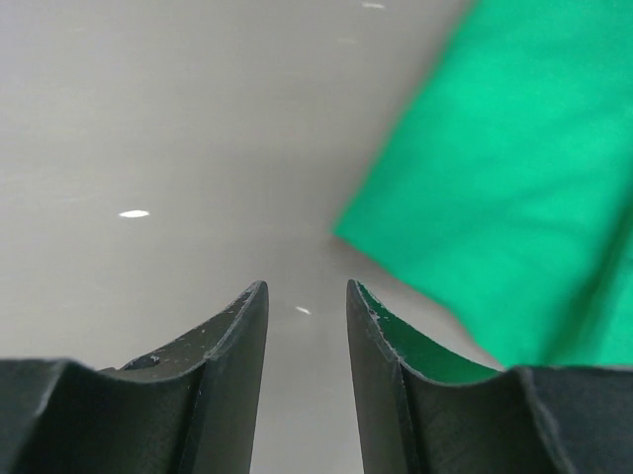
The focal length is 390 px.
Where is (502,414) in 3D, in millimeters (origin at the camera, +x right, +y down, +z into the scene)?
(18, 17, 37)

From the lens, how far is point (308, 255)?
0.19 metres

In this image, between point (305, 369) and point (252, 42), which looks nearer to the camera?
point (252, 42)

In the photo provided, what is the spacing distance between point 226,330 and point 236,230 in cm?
8.5

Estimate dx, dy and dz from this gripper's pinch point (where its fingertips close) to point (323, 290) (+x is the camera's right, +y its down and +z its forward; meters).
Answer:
(0.007, 0.005, 0.046)

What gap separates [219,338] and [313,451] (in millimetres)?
150

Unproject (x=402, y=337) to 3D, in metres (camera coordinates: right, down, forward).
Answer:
(0.021, 0.024, 0.094)

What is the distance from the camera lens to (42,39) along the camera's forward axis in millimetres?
145

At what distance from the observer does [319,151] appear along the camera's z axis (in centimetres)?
18.3

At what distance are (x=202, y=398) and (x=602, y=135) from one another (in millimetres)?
243

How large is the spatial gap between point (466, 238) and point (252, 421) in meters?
0.14

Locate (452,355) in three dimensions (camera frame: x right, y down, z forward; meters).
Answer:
(0.031, 0.026, 0.088)

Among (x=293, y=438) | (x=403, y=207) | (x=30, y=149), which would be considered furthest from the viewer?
(x=293, y=438)

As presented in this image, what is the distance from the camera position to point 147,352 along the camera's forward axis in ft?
0.57

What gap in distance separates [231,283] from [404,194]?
3.60 inches

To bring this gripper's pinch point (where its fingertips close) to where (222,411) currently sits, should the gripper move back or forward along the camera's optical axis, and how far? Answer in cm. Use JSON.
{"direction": "back", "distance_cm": 7.4}

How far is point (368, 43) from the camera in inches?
7.12

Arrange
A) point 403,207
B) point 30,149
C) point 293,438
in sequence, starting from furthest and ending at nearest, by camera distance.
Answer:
point 293,438, point 403,207, point 30,149

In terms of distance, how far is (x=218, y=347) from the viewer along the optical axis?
0.09m

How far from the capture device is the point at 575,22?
0.19 meters

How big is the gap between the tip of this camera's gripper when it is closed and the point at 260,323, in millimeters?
28

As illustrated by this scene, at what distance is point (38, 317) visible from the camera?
0.523 ft

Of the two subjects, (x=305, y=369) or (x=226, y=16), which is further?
(x=305, y=369)

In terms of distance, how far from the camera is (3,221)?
15.0 cm

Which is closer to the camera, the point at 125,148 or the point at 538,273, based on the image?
the point at 125,148

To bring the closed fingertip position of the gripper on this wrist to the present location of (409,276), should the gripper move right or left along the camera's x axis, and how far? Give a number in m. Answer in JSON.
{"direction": "right", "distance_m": 0.050}

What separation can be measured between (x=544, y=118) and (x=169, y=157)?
0.18 metres
